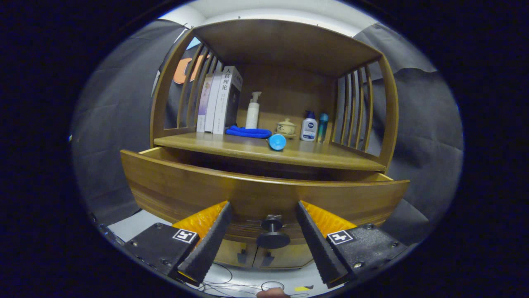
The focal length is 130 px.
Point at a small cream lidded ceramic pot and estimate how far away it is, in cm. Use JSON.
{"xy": [286, 127], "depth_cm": 47.1}
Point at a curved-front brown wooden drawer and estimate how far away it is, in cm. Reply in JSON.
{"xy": [264, 195], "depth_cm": 13.8}
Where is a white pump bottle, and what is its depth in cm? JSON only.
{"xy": [252, 111], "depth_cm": 48.4}
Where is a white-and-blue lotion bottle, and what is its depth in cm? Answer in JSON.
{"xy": [309, 126], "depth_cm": 51.2}
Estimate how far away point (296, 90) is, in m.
0.508
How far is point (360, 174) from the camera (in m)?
0.268
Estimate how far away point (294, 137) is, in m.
0.495
